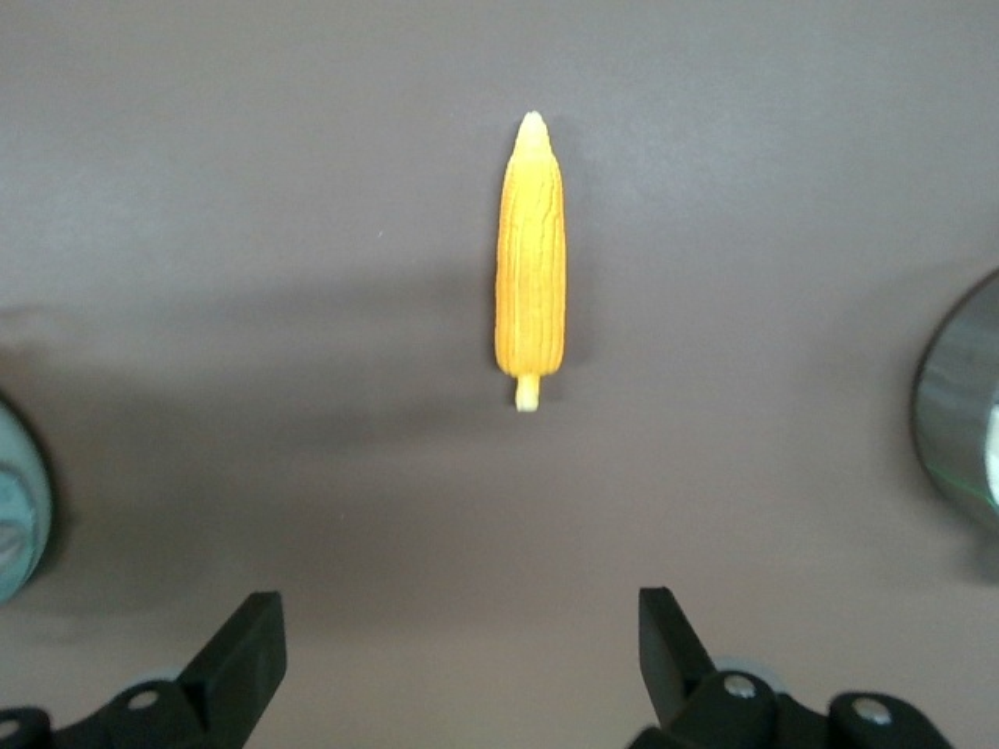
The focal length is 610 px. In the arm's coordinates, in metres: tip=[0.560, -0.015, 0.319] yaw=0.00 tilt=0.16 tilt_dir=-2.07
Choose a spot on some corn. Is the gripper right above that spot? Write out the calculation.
Corn: at (533, 222)
Going straight down, the gripper lands at: (513, 361)
Offset right in the image: about 0.013 m
Offset up in the image: about 0.097 m
Image right, in the arm's axes = (cos(yaw), sin(yaw)) = (cos(0.00), sin(0.00)) = (1.000, 0.000)
Image up, in the arm's axes = (-sin(yaw), cos(yaw)) = (0.000, 1.000)
Move = offset right * image right + offset up * image up = 0.013 * (1.000, 0.000) + 0.097 * (0.000, 1.000) = (0.013, 0.097) m
New position = tip + move = (0.560, -0.015) + (0.013, 0.097) = (0.573, 0.082) m
Distance to move = sqrt(0.013^2 + 0.097^2) = 0.098 m
Lined up (within 0.02 m)? 0.098 >= 0.02, so no
